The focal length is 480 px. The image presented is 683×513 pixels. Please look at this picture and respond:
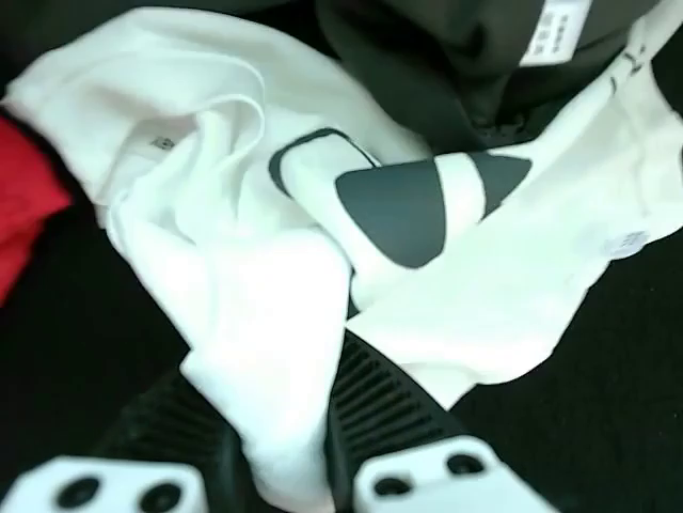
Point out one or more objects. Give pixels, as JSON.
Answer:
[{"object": "white shirt", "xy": [247, 268]}, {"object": "dark grey shirt", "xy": [459, 64]}]

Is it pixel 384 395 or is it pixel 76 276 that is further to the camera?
pixel 76 276

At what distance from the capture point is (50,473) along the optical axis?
0.075m

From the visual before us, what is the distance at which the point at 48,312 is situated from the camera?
201 mm

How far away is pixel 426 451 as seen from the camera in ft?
0.270

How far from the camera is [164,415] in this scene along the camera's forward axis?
0.092 meters

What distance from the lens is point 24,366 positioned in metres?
0.202

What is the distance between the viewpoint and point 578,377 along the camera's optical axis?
8.10 inches

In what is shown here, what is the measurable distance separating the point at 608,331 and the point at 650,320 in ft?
0.059

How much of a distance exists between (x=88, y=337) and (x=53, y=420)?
3.8 centimetres

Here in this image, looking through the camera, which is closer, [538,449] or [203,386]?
[203,386]

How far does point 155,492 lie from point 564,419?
184 mm

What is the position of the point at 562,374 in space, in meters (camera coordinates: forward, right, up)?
(0.205, 0.094, -0.051)

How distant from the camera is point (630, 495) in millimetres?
208

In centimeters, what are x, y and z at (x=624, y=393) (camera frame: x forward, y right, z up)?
(20.6, 12.1, -5.9)

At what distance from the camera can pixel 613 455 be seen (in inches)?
8.16

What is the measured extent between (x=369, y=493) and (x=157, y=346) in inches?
5.85
